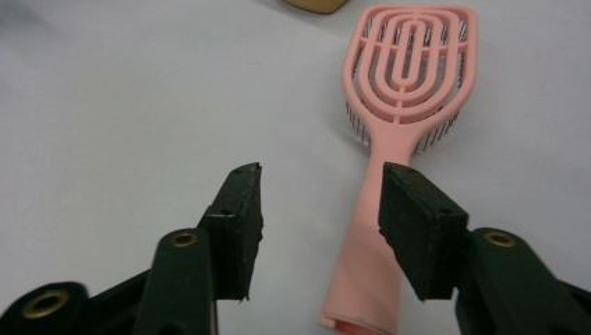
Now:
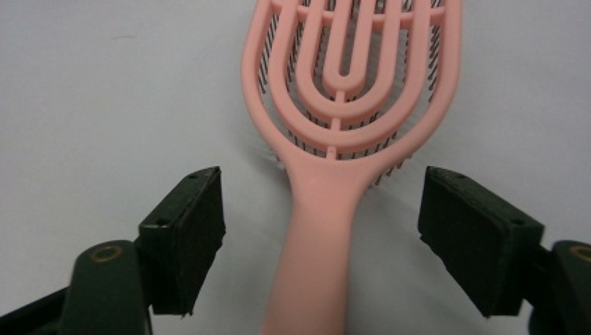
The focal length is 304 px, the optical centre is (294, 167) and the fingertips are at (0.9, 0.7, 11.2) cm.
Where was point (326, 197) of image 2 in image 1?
[393, 142]
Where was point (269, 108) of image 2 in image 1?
[359, 95]
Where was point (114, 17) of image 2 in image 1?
[248, 52]
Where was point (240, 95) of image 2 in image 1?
[339, 89]
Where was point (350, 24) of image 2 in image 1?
[408, 52]
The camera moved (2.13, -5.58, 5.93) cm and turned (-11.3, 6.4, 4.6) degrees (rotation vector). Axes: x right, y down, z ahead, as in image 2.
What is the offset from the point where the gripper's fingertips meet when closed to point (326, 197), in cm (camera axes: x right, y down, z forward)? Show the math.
Same point in image 1: (393, 142)
Lens distortion: small
Corrected for the turn = (393, 142) rotated by (11.3, -6.4, -4.6) degrees = (355, 75)
Shift in y = 75 - 197 = -122 px
Pixels from centre = 75 - 167 = -92 px
Depth = (focal length * move down - pixels from centre * move ahead) / shift = (304 * (-5.58) - (-92) * 5.93) / (-122) = (-1696.32 - (-545.56)) / (-122) = -1150.76 / (-122) = 9.4 cm
Right of the camera = (x - centre x) * depth / focal length = (326 - 294) * 9.4 / 304 = 1.0 cm
Down from the camera = (y - centre y) * depth / focal length = (197 - 167) * 9.4 / 304 = 0.9 cm
Offset = (right, down, depth) - fingertips = (1.0, 0.9, 9.4) - (0.9, 0.7, 11.2) = (0.1, 0.2, -1.8) cm
Between the fingers? yes
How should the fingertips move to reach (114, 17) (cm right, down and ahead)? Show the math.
Same point in image 1: (248, 52)
Lens distortion: small
Corrected for the turn = (248, 52) rotated by (11.3, -6.4, -4.6) degrees = (193, -21)
Shift in x = 193 - 114 = 79 px
Pixels from centre = 193 - 294 = -101 px
Depth = (focal length * move right - pixels from centre * move ahead) / shift = (304 * 2.13 - (-101) * 5.93) / 79 = (647.52 - (-598.93)) / 79 = 1246.45 / 79 = 15.8 cm
Right of the camera: about -9.5 cm
Down from the camera: about -7.9 cm
Offset = (right, down, depth) - fingertips = (-9.5, -7.9, 15.8) - (0.9, 0.7, 11.2) = (-10.4, -8.6, 4.6) cm
Between the fingers? no
